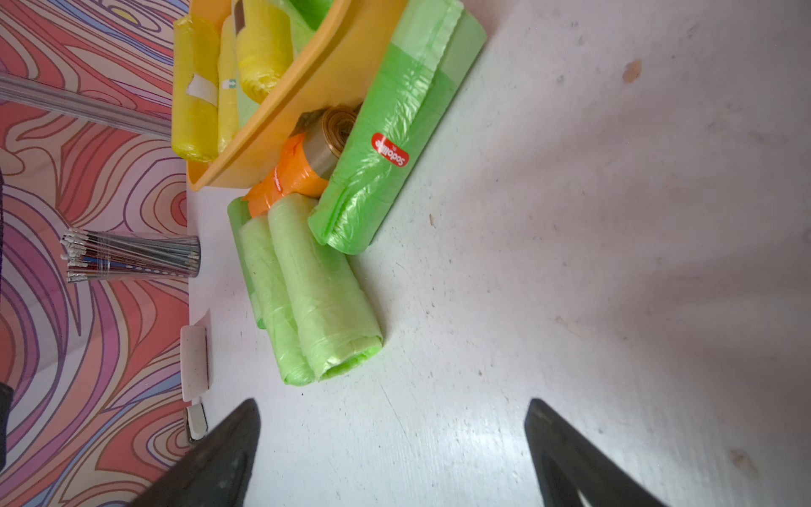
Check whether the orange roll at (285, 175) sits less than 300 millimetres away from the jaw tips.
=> Yes.
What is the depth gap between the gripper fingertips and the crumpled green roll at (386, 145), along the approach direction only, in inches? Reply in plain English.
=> Depth-wise, along the approach, the crumpled green roll at (386, 145) lies in front of the fingers by 4 inches.
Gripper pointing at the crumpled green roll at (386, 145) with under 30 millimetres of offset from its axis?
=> No.
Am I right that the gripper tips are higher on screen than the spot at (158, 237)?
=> No.
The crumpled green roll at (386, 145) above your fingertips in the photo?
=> Yes.
